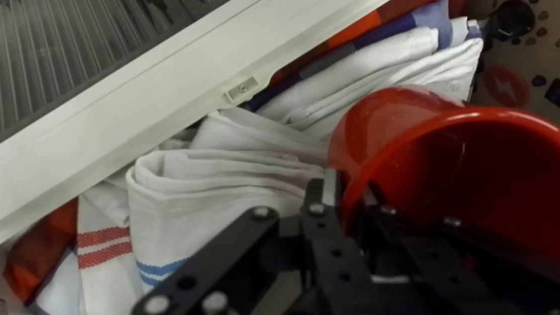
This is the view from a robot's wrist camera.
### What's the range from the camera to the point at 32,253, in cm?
28.0 centimeters

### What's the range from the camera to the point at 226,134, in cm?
22.2 centimeters

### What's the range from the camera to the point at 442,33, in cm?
25.8 centimeters

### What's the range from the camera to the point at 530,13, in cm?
25.6 centimeters

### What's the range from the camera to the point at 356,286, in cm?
8.7 centimeters

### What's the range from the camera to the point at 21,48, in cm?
30.2 centimeters

